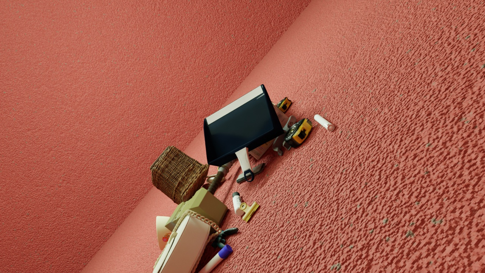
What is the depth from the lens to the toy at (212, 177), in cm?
127.2
